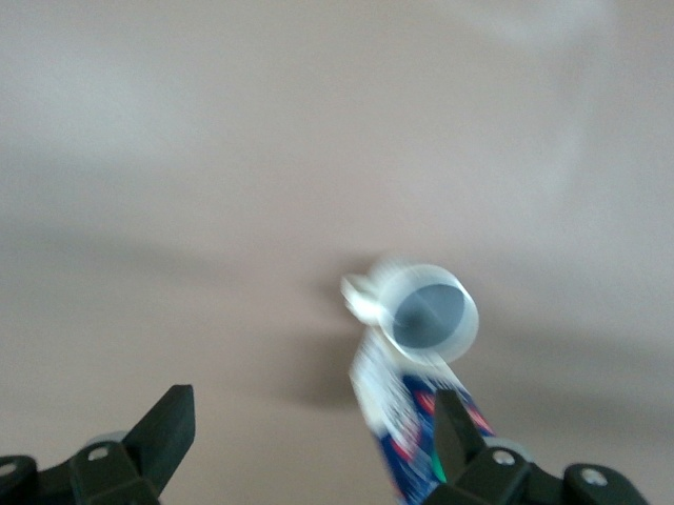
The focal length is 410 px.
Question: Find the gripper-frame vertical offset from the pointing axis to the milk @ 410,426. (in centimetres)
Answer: down by 9.2 cm

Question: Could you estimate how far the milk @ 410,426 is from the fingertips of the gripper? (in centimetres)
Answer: ~19.8 cm

